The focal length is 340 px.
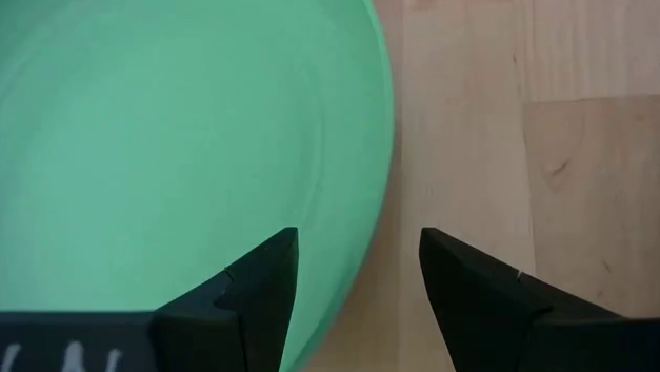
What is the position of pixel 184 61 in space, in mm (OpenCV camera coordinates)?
(-71, -61, 167)

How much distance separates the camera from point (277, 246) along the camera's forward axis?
8.9 cm

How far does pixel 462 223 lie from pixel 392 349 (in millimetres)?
49

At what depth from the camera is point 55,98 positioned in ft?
0.606

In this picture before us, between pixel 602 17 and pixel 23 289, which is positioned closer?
pixel 602 17

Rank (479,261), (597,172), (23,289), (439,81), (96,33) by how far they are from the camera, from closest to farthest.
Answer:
(479,261)
(597,172)
(439,81)
(23,289)
(96,33)

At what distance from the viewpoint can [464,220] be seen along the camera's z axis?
11.9 centimetres

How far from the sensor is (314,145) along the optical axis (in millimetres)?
139

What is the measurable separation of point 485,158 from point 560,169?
2.4cm

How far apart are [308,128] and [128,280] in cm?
10.2

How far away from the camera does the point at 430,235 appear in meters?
0.102

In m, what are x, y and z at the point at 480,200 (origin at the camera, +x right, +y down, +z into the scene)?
(0.053, 0.005, 0.119)

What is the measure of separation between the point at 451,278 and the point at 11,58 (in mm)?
259

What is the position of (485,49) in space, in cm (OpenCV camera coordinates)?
(6.1, -5.4, 13.4)

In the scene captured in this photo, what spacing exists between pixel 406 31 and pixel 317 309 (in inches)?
4.67

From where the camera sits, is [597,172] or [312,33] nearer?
[597,172]

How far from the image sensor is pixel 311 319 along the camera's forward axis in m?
0.122

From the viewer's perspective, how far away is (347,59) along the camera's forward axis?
14.1 cm

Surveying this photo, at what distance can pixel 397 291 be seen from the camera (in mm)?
119

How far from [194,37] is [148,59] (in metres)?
0.028

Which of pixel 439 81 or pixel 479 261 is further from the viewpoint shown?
pixel 439 81

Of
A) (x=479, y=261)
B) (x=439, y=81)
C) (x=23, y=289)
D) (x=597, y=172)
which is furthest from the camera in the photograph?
(x=23, y=289)

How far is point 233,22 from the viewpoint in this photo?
16.2 cm
